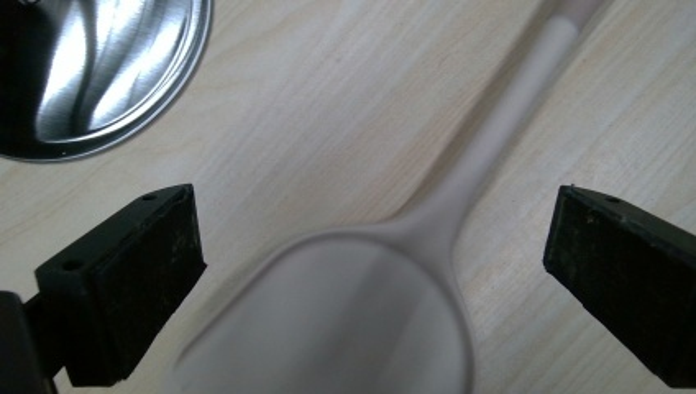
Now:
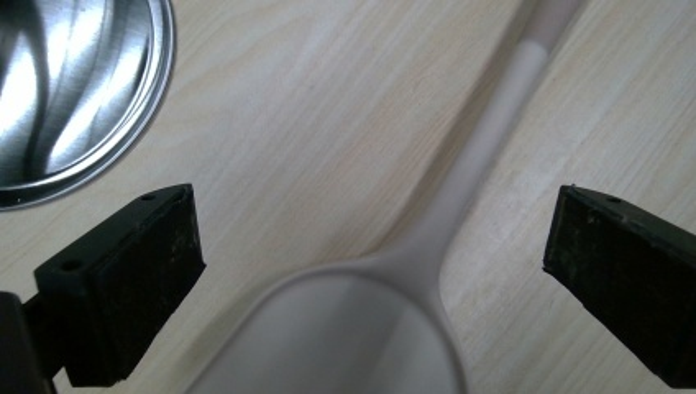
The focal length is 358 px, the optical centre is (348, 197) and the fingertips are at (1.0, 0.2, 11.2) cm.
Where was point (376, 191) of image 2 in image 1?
[396, 162]
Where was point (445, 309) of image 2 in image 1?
[457, 281]
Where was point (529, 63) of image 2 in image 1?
[558, 40]
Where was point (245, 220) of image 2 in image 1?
[267, 184]
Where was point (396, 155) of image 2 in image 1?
[417, 128]
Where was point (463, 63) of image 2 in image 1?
[491, 40]
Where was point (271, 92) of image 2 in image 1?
[299, 64]
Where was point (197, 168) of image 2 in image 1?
[225, 132]
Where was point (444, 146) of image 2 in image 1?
[465, 122]
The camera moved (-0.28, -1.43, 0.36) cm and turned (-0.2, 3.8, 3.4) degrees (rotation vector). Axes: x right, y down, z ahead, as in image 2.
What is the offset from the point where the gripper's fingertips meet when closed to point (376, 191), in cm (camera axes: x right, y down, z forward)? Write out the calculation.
Same point in image 1: (396, 162)
Lens distortion: small
Corrected for the turn = (396, 162) rotated by (0.2, -3.8, -3.4) degrees = (370, 159)
Parallax in y = 159 - 191 = -32 px
Pixels from centre = 159 - 197 = -38 px
Depth = (focal length * move down - pixels from centre * move ahead) / parallax = (358 * (-1.43) - (-38) * 0.36) / (-32) = (-511.94 - (-13.68)) / (-32) = -498.26 / (-32) = 15.6 cm
Right of the camera = (x - centre x) * depth / focal length = (376 - 348) * 15.6 / 358 = 1.2 cm
Down from the camera = (y - centre y) * depth / focal length = (191 - 197) * 15.6 / 358 = -0.3 cm
Offset = (right, down, depth) - fingertips = (1.2, -0.3, 15.6) - (1.0, 0.2, 11.2) = (0.2, -0.5, 4.4) cm
Would the fingertips close on that exact spot? no
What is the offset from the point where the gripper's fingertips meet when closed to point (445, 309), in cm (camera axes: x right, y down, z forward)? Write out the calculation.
Same point in image 1: (457, 281)
Lens distortion: small
Corrected for the turn = (457, 281) rotated by (0.2, -3.8, -3.4) degrees = (436, 272)
Parallax in y = 272 - 309 = -37 px
Pixels from centre = 272 - 197 = 75 px
Depth = (focal length * move down - pixels from centre * move ahead) / parallax = (358 * (-1.43) - 75 * 0.36) / (-37) = (-511.94 - 27) / (-37) = -538.94 / (-37) = 14.6 cm
Right of the camera = (x - centre x) * depth / focal length = (445 - 348) * 14.6 / 358 = 4.0 cm
Down from the camera = (y - centre y) * depth / focal length = (309 - 197) * 14.6 / 358 = 4.6 cm
Offset = (right, down, depth) - fingertips = (4.0, 4.6, 14.6) - (1.0, 0.2, 11.2) = (3.0, 4.4, 3.4) cm
Would the fingertips close on that exact spot? no
